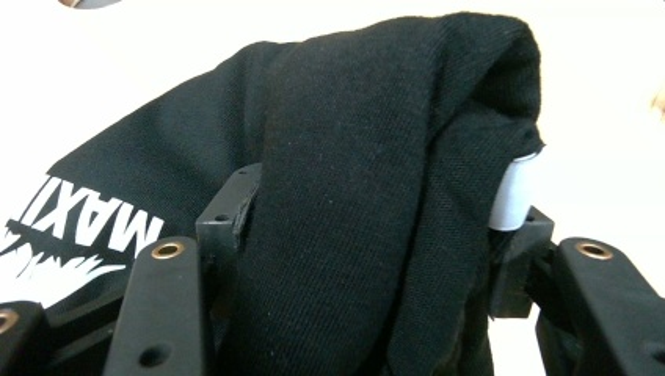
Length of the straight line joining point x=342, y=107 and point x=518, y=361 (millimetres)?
~122 millimetres
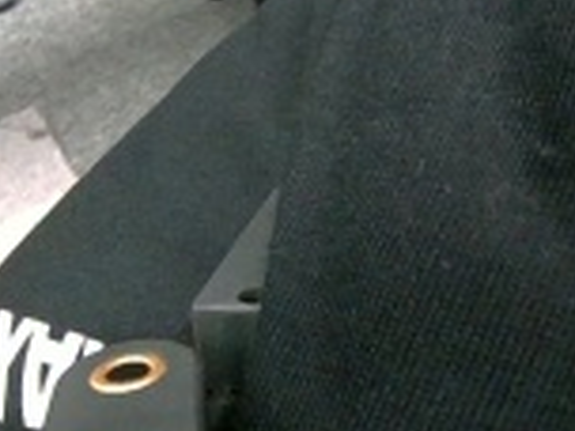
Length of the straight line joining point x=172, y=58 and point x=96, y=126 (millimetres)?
~171 millimetres
